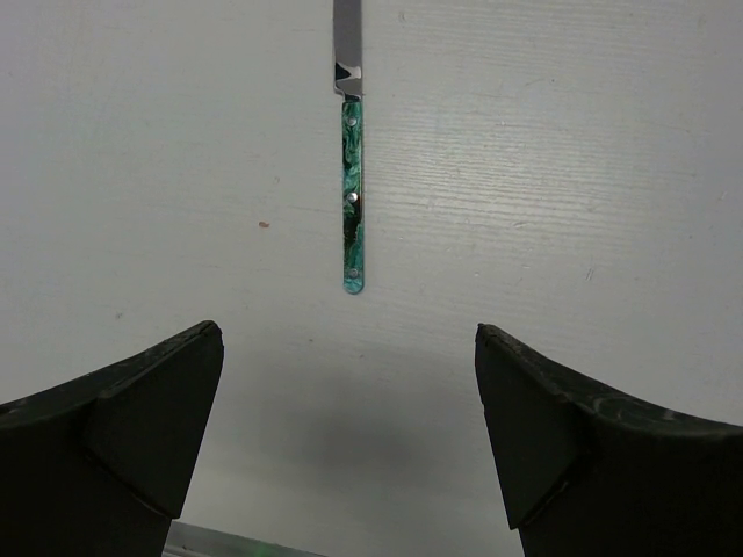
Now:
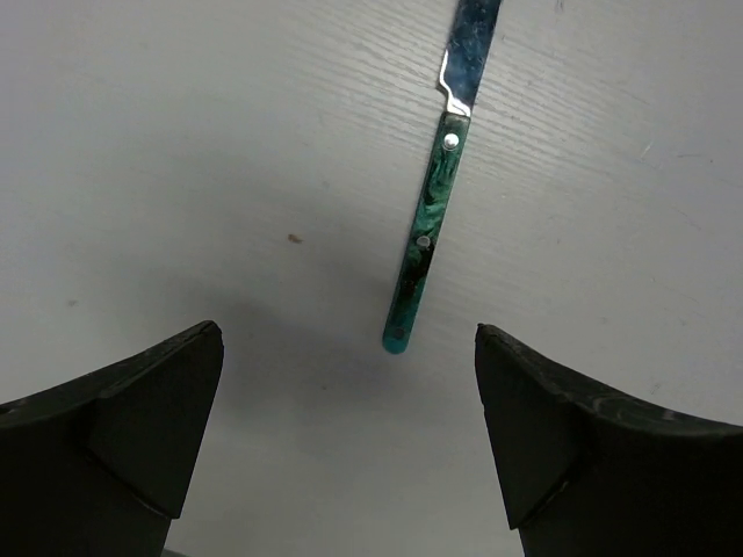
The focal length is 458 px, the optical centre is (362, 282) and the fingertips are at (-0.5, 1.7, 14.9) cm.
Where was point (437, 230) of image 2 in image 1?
[360, 185]
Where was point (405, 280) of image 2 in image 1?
[347, 229]
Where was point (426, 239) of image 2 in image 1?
[354, 194]
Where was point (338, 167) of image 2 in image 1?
[282, 165]
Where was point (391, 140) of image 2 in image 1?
[315, 135]
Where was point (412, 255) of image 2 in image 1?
[347, 210]
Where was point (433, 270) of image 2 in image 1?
[370, 223]
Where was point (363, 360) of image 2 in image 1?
[335, 307]
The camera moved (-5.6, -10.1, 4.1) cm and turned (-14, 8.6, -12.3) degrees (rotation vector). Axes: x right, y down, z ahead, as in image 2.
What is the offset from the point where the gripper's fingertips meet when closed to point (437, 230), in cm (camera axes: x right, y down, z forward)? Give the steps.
Same point in image 1: (360, 185)
Lens distortion: small
Corrected for the turn = (360, 185) rotated by (14, -8.6, 12.3) degrees = (323, 53)
Parallax in y = 53 − 230 = -177 px
Pixels from centre = 53 − 282 = -229 px
Depth = (focal length × move down − pixels from centre × move ahead) / parallax = (458 × (-10.1) − (-229) × 4.1) / (-177) = (-4625.8 − (-938.9)) / (-177) = -3686.9 / (-177) = 20.8 cm
Right of the camera = (x − centre x) × depth / focal length = (437 − 362) × 20.8 / 458 = 3.4 cm
Down from the camera = (y − centre y) × depth / focal length = (230 − 282) × 20.8 / 458 = -2.4 cm
Offset = (right, down, depth) − fingertips = (3.4, -2.4, 20.8) − (-0.5, 1.7, 14.9) = (3.9, -4.1, 5.9) cm
Between the fingers? no
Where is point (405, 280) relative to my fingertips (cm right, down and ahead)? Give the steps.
Same point in image 1: (347, 229)
Lens distortion: small
Corrected for the turn = (347, 229) rotated by (14, -8.6, 12.3) degrees = (300, 99)
Parallax in y = 99 − 280 = -181 px
Pixels from centre = 99 − 282 = -183 px
Depth = (focal length × move down − pixels from centre × move ahead) / parallax = (458 × (-10.1) − (-183) × 4.1) / (-181) = (-4625.8 − (-750.3)) / (-181) = -3875.5 / (-181) = 21.4 cm
Right of the camera = (x − centre x) × depth / focal length = (405 − 362) × 21.4 / 458 = 2.0 cm
Down from the camera = (y − centre y) × depth / focal length = (280 − 282) × 21.4 / 458 = -0.1 cm
Offset = (right, down, depth) − fingertips = (2.0, -0.1, 21.4) − (-0.5, 1.7, 14.9) = (2.5, -1.8, 6.5) cm
Between the fingers? no
